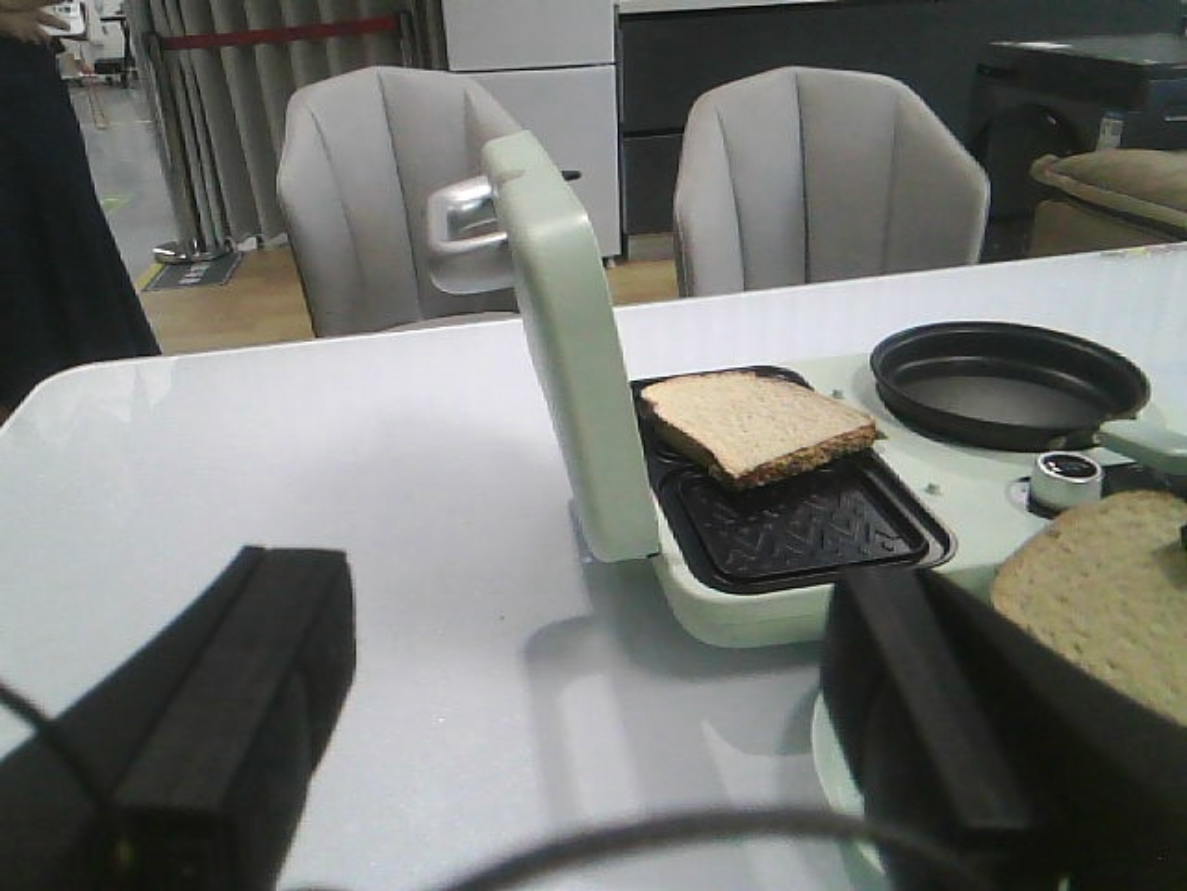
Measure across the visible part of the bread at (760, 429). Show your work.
Physical size: about 12.7 cm
Edges: (659, 429), (874, 429)
Size in the image = 874 - 659 = 215 px
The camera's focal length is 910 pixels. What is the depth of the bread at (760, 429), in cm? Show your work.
Depth = focal length * physical size / size in the image = 910 * 12.7 / 215 = 53.8 cm
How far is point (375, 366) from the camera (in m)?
0.84
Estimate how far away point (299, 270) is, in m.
1.59
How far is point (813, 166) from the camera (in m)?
1.43
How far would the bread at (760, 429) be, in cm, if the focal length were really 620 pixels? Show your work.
Depth = focal length * physical size / size in the image = 620 * 12.7 / 215 = 36.6 cm
